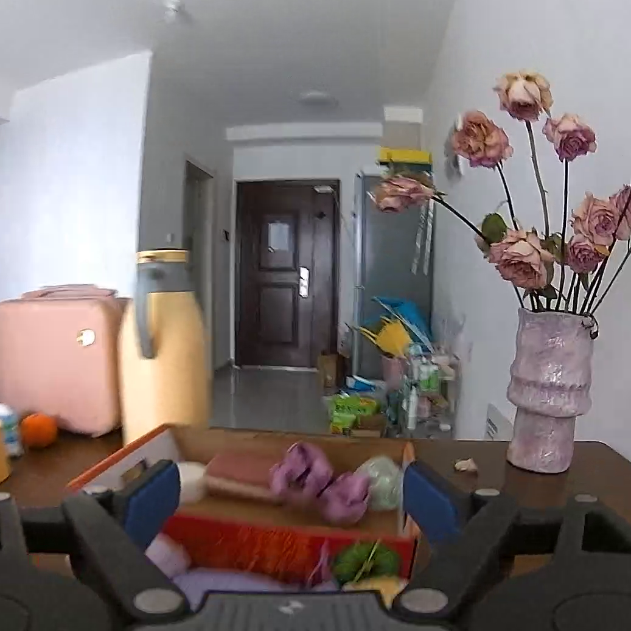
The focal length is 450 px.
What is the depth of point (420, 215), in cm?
302.0
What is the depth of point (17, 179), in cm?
289.9
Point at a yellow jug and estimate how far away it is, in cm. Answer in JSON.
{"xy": [165, 348], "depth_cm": 63.0}
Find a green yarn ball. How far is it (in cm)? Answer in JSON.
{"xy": [366, 561], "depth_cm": 33.2}
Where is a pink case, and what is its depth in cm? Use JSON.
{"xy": [55, 361], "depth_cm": 69.7}
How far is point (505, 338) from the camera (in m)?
1.446
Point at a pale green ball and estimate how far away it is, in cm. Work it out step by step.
Location: (381, 482)
Endpoints: (373, 456), (395, 510)
Apparent size = √((395 − 373)² + (510 − 456)²) = 58 px
True size ≈ 6.8 cm
Distance = focal length × true size / apparent size = 450 × 6.8 / 58 = 52.8 cm
